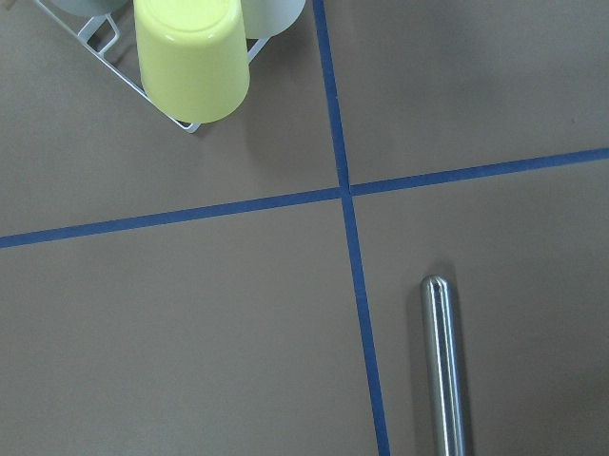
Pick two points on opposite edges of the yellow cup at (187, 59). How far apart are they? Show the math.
Actual span ≈ 6.5 cm
Edges: (139, 63), (247, 56)
Span in pixels = √((247 − 139)² + (63 − 56)²) = 108 px
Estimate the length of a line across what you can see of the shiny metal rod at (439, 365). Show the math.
Actual span ≈ 2.3 cm
Edges: (429, 367), (457, 364)
Span in pixels = √((457 − 429)² + (367 − 364)²) = 28 px
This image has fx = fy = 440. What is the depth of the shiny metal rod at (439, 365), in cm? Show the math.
Distance = focal length × actual span / span in pixels = 440 × 2.3 / 28 = 36.1 cm
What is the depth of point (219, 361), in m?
0.389
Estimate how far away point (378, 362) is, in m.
0.384
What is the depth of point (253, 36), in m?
0.313
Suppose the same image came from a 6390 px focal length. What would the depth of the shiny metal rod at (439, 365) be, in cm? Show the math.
Distance = focal length × actual span / span in pixels = 6390 × 2.3 / 28 = 524.9 cm
